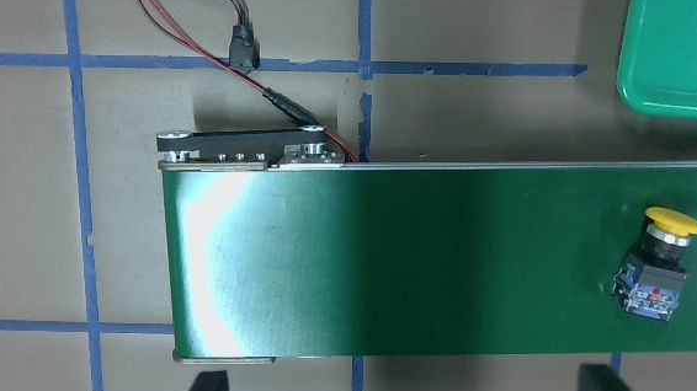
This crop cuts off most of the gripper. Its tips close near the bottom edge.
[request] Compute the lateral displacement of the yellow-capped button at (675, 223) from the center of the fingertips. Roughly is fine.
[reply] About 218 mm right.
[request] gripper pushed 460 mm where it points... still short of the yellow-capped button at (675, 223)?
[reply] No
